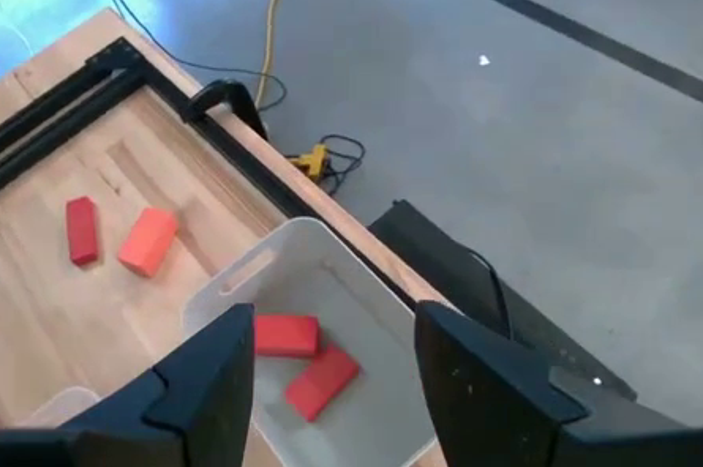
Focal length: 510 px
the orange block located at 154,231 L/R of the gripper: Left
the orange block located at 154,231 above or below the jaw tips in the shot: Above
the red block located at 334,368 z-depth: 42 cm
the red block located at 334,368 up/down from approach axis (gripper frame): Down: 20 cm
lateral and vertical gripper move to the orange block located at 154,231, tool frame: Left: 15 cm, down: 12 cm
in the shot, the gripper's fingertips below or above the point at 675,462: Above
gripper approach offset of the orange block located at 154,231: 38 cm
